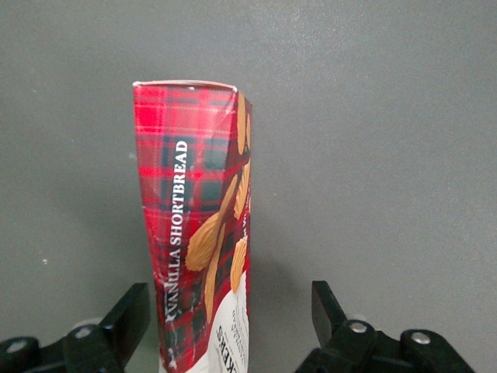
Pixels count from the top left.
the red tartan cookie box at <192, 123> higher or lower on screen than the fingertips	higher
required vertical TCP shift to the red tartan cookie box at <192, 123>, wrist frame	up 3.3 inches
